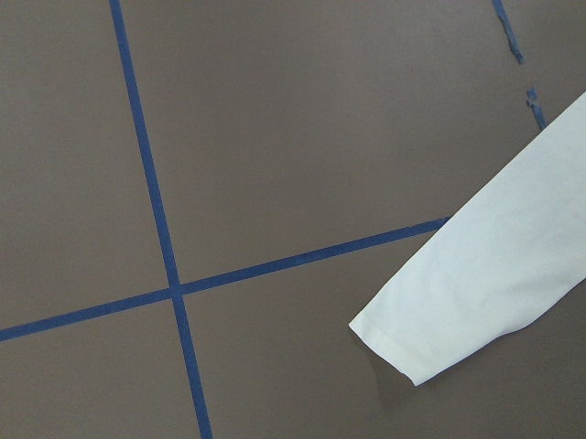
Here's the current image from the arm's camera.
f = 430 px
Pixel (x=472, y=221) from pixel (x=394, y=305), distance in meters? No need to be exact.
0.11 m
Depth reading at pixel (x=180, y=310) in meters? No need to be exact.
0.39 m
In this picture, how far from the camera is pixel (x=41, y=334) in meters? No need to be exact.
0.39 m
From this vantage point, how far off is pixel (x=442, y=222) in meters? No need to be exact.
0.42 m
How far away from the viewer does pixel (x=60, y=119) sit in meters? No need to be exact.
0.42 m
How far away from the viewer does pixel (x=190, y=151) sit in meters? No need to be exact.
0.42 m
Estimate depth: pixel (x=472, y=221). (Unit: meters) No need to be exact.
0.42 m
what depth is pixel (x=394, y=305) at
(Unit: meters) No need to be exact.
0.40 m
